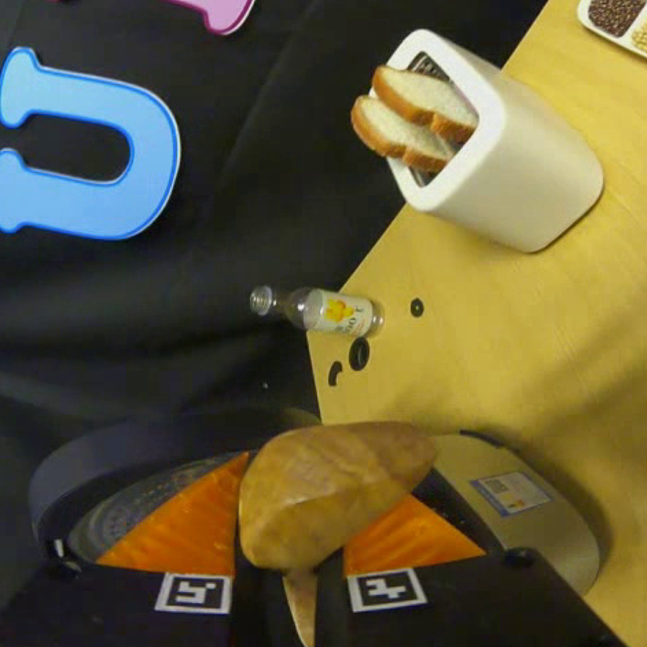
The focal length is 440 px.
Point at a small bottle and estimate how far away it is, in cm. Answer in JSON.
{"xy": [319, 309], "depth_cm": 59.9}
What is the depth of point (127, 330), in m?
0.778
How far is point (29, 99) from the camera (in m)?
0.516
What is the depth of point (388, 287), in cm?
66.0
